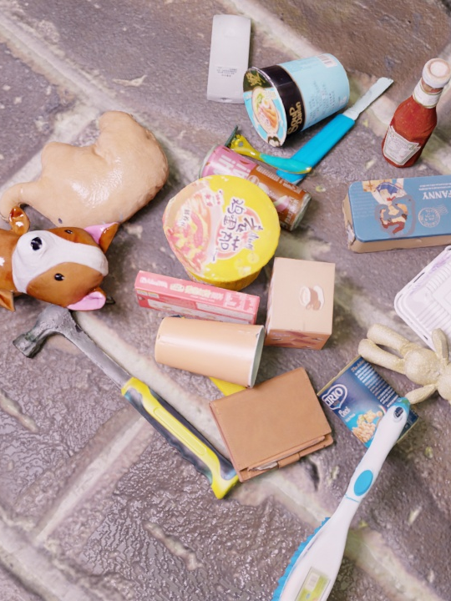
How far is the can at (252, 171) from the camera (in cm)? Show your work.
Opposite edges: (206, 155), (304, 215)
Actual size across the line of sight ≈ 15.4 cm
Size in the image = √((304 − 206)² + (215 − 155)²) = 115 px
Focal length ≈ 770 px
Depth = focal length × actual size ÷ size in the image = 770 × 15.4 ÷ 115 = 103.1 cm
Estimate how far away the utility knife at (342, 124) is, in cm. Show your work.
Opposite edges: (384, 77), (285, 179)
Actual size across the line of sight ≈ 20.1 cm
Size in the image = √((384 − 285)² + (179 − 77)²) = 142 px
Depth = focal length × actual size ÷ size in the image = 770 × 20.1 ÷ 142 = 109.0 cm
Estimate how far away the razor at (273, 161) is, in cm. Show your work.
Opposite edges: (231, 134), (305, 174)
Actual size across the line of sight ≈ 11.5 cm
Size in the image = √((305 − 231)² + (174 − 134)²) = 84 px
Depth = focal length × actual size ÷ size in the image = 770 × 11.5 ÷ 84 = 105.4 cm
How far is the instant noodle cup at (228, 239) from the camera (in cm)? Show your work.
Opposite edges: (162, 227), (280, 227)
Actual size across the line of sight ≈ 15.0 cm
Size in the image = 280 − 162 = 118 px
Depth = focal length × actual size ÷ size in the image = 770 × 15.0 ÷ 118 = 97.9 cm
